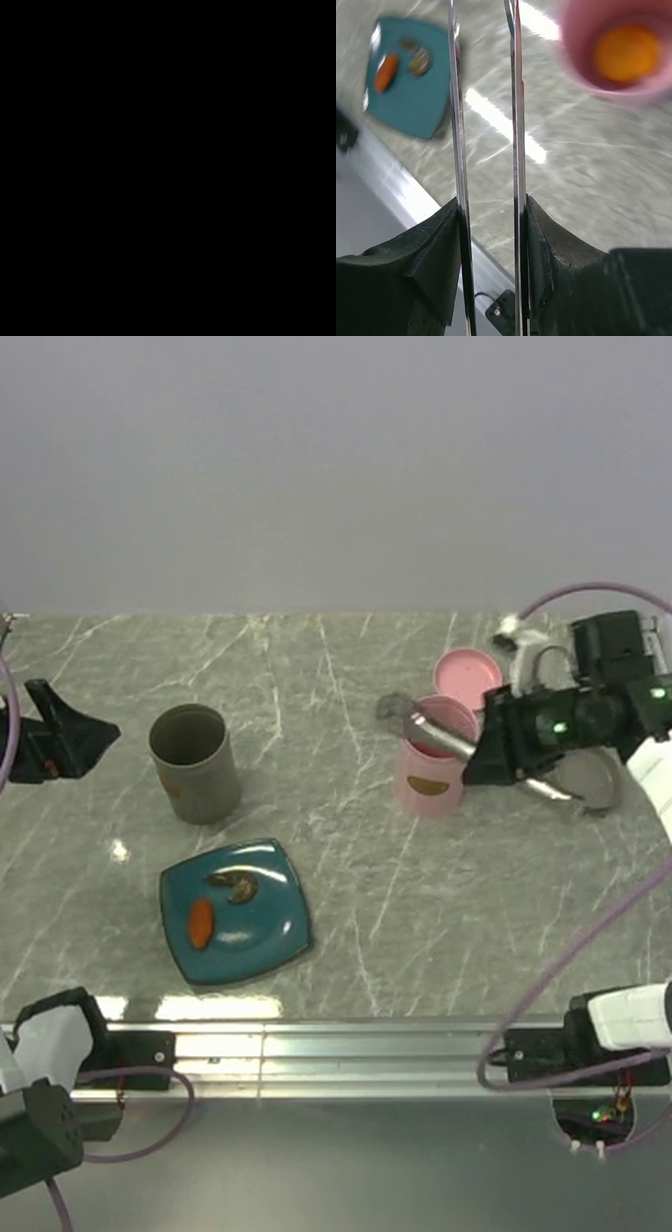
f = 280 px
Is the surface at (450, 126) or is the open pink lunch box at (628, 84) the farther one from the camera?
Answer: The surface at (450, 126), I'd say.
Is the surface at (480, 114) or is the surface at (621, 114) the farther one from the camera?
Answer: The surface at (480, 114), I'd say.
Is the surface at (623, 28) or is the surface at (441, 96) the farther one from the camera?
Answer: The surface at (441, 96), I'd say.
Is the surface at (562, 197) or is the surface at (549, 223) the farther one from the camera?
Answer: The surface at (562, 197), I'd say.
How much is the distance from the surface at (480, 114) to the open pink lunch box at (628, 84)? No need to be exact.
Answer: I'd say 8 inches.
